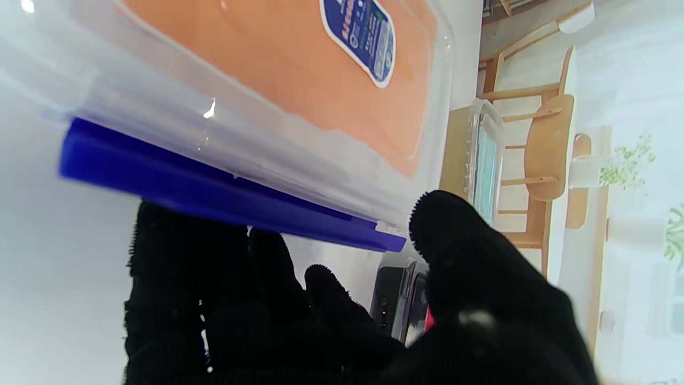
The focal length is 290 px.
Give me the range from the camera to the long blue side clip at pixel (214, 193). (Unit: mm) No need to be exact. 90
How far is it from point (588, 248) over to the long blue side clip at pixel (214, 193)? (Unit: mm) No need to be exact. 513
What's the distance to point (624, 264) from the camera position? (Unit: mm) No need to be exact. 376
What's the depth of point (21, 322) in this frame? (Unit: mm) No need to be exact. 101
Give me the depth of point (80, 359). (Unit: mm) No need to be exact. 114
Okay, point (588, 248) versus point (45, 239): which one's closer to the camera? point (45, 239)
